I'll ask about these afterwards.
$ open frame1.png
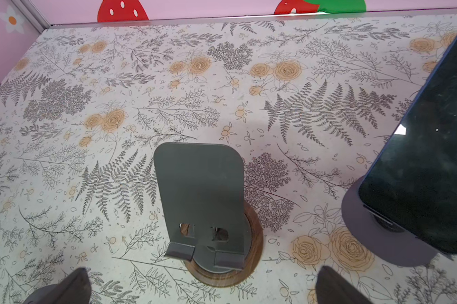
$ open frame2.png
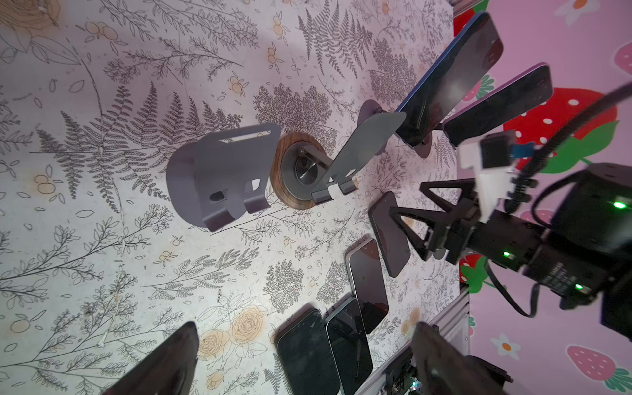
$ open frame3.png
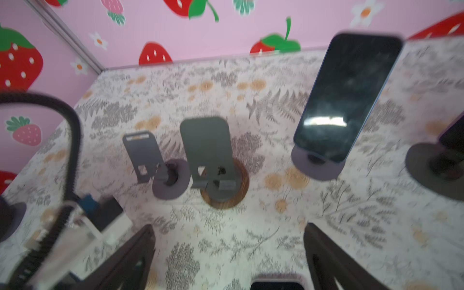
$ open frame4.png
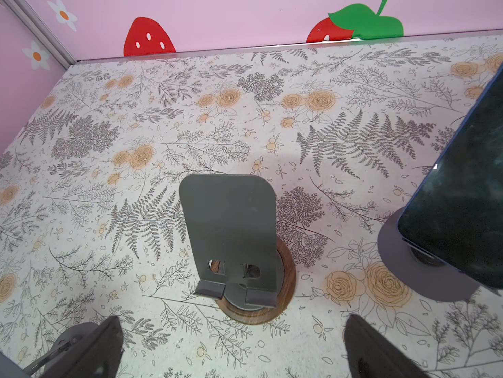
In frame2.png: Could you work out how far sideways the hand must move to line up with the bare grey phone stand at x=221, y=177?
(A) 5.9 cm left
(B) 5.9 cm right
A
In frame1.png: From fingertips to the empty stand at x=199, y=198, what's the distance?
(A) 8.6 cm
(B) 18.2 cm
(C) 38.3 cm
A
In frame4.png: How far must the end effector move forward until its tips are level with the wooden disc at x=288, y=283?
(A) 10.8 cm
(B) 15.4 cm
A
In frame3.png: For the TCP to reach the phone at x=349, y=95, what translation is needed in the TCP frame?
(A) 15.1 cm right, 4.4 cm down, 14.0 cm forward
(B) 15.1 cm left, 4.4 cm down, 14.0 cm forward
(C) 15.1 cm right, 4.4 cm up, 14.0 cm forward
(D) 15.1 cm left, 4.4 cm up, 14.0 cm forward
C
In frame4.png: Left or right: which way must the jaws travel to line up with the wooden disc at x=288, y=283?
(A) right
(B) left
A
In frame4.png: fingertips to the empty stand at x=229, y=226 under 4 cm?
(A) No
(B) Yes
A
